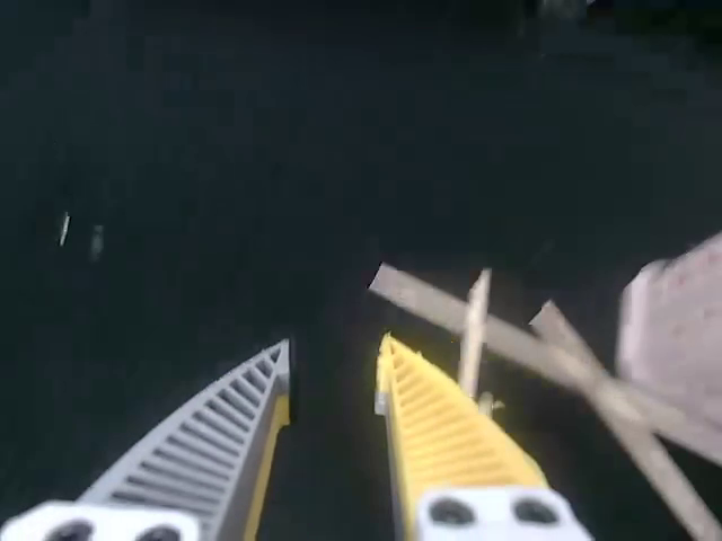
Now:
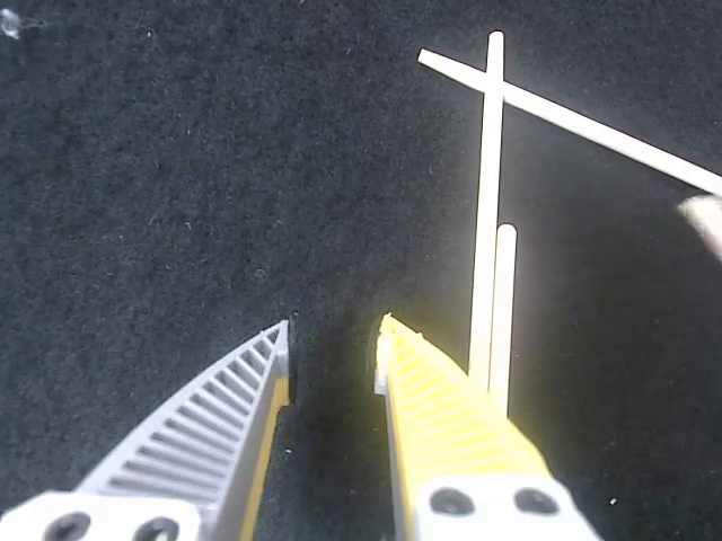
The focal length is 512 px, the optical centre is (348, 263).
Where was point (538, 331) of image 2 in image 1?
hidden
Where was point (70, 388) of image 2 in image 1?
hidden
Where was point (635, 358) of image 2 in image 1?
hidden
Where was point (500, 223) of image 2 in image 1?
hidden
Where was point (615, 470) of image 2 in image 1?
out of view
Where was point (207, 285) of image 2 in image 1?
hidden
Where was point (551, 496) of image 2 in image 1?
on the gripper
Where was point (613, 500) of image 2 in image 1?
out of view
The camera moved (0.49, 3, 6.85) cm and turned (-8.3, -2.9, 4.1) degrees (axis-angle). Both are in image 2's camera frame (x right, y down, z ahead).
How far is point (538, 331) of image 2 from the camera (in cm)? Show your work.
In image 1: hidden, so can't triangulate
Estimated depth: about 15.3 cm
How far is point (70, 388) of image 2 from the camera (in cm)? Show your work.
In image 1: hidden, so can't triangulate
Estimated depth: about 14.2 cm
